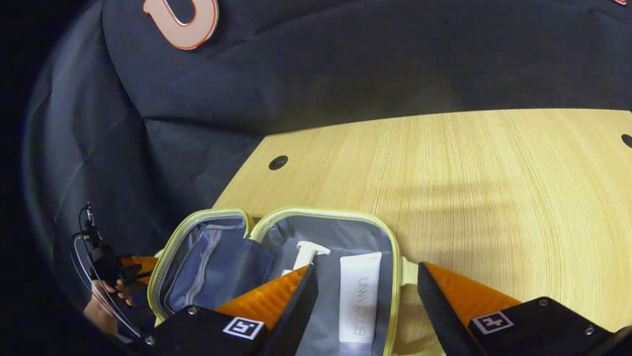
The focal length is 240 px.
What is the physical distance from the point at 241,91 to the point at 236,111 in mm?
80

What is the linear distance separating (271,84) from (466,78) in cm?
40.7

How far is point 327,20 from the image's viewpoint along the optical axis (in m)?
0.31

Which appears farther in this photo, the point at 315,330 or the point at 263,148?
the point at 263,148

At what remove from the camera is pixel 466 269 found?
0.22 metres

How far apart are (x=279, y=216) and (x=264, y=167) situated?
0.880 feet

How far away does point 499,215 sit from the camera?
0.803 ft

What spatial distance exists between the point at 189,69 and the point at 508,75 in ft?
2.34

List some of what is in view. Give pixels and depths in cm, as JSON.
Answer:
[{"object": "white pump bottle", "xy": [303, 254], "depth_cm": 29.7}, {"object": "white tube", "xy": [359, 305], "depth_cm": 22.5}, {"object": "small suitcase", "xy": [322, 213], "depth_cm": 29.7}, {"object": "wooden table", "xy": [509, 190], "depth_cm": 25.9}]

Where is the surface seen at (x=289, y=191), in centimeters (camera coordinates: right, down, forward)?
(-5.4, 3.0, 46.5)

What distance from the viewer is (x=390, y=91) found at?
1.387ft

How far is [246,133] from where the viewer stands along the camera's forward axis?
25.80 inches

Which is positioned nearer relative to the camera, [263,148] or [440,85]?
[440,85]

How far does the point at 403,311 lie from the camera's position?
8.61 inches

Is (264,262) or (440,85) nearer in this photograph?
(264,262)

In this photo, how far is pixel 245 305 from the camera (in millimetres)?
101

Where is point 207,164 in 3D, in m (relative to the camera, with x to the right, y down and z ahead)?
(-0.358, -0.045, 0.705)

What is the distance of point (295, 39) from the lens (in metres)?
0.36
